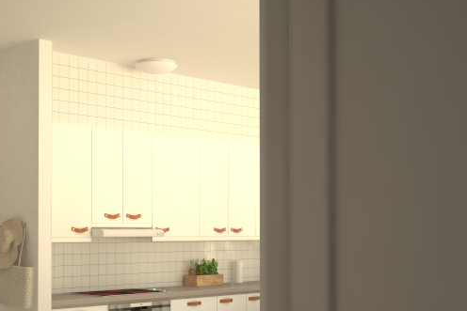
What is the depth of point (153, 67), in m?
7.025
